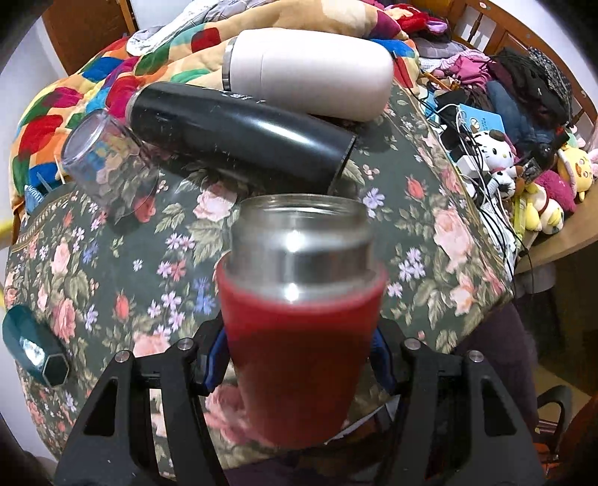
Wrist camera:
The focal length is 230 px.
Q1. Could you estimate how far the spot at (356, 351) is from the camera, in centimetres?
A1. Around 7.0 centimetres.

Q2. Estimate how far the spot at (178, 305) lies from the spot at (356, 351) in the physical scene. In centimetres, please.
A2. I get 13.8 centimetres.

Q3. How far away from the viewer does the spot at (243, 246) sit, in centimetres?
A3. It's about 6.6 centimetres away.

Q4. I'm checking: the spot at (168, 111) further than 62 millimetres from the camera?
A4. yes

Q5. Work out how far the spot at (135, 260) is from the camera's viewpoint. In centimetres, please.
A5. Close to 15.8 centimetres.

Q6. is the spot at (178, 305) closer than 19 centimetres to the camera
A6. yes

